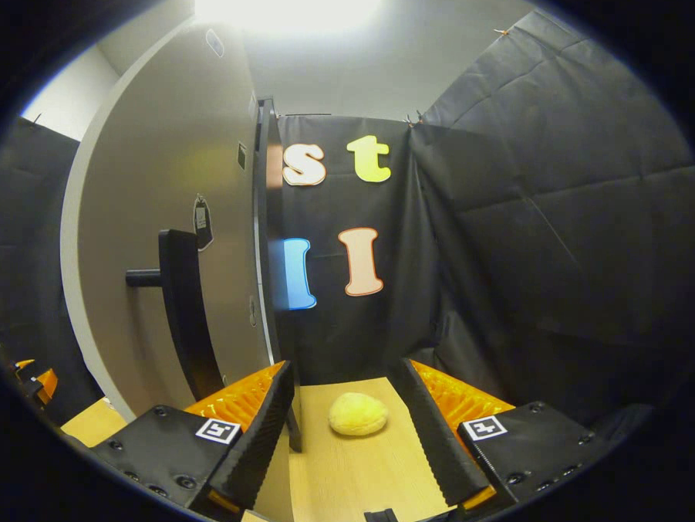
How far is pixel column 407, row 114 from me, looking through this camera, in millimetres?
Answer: About 1037 millimetres from the camera.
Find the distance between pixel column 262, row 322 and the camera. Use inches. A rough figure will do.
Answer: About 14 inches from the camera.
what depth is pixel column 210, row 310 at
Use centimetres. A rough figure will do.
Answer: 19 centimetres.
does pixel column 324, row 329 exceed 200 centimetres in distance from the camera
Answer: Nope
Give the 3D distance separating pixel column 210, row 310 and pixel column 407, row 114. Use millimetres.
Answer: About 1324 millimetres, straight-line.
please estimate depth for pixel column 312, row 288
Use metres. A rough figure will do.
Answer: I'd say 0.90 metres.
